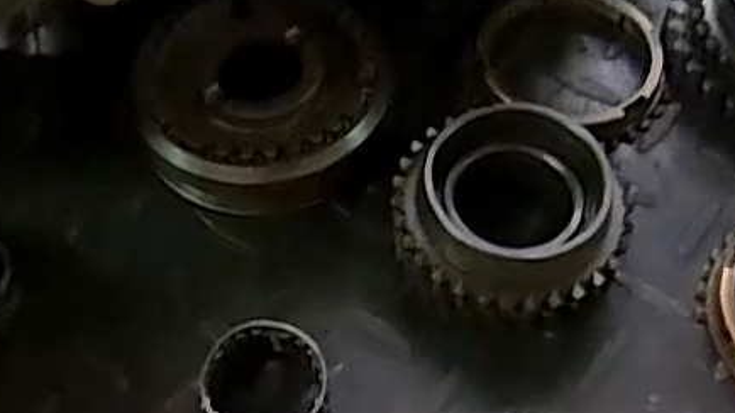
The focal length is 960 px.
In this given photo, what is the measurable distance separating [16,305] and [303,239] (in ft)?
0.28

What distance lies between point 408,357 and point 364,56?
95mm

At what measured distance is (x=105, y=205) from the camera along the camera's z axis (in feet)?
0.97

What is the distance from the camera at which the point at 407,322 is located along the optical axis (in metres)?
0.27

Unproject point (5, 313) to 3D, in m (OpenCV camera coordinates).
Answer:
(-0.104, 0.031, 0.271)

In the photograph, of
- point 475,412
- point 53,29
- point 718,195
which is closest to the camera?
point 475,412

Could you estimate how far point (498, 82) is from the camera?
311mm

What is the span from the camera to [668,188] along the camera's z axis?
0.30 metres

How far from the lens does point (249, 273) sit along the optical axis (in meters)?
0.28

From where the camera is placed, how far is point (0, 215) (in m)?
0.29

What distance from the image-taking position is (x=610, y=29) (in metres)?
0.33

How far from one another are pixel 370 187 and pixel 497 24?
73 mm

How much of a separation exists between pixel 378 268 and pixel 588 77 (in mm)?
100

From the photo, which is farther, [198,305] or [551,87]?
[551,87]

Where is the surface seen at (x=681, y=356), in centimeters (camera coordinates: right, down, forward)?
(8.7, 4.2, 27.0)

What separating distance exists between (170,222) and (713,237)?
163 mm

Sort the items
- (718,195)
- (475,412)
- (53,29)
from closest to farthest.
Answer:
(475,412)
(718,195)
(53,29)

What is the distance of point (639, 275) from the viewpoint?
284mm

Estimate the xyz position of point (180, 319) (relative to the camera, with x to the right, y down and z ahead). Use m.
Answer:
(-0.054, 0.032, 0.273)

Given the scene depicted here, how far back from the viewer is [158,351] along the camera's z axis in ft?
0.88

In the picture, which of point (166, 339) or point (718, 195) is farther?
point (718, 195)

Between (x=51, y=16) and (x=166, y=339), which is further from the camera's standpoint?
(x=51, y=16)

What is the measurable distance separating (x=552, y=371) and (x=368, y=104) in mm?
94
